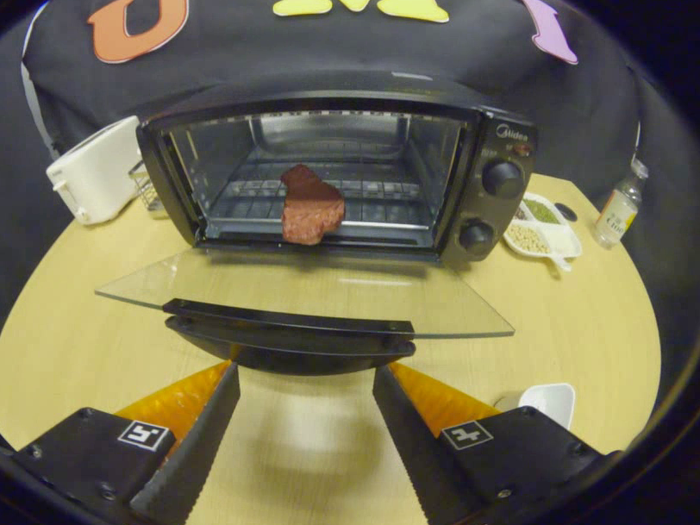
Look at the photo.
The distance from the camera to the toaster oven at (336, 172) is 36.7 cm.
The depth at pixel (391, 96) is 16.4 cm.
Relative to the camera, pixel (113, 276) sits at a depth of 28.8 cm.
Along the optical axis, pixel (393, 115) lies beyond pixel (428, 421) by 8.7 cm.
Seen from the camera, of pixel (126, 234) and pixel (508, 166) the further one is pixel (126, 234).
